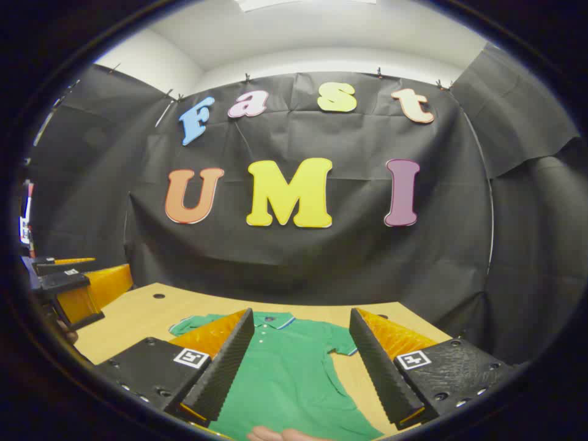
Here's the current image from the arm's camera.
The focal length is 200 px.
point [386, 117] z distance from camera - 72.7 centimeters
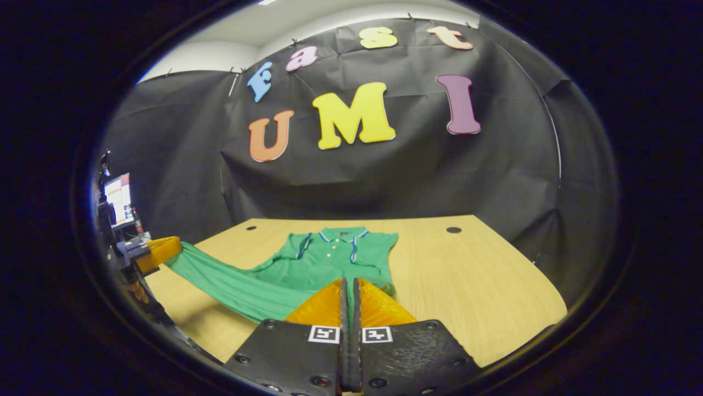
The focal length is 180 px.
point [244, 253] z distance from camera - 49.0 centimeters
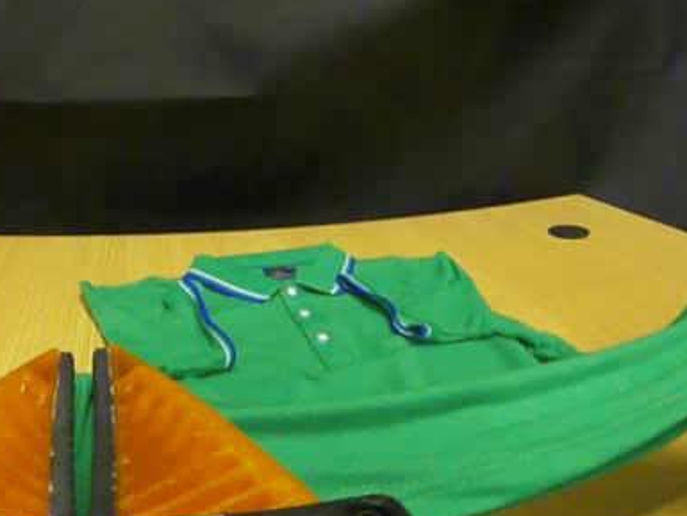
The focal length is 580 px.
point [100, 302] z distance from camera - 45.8 centimeters
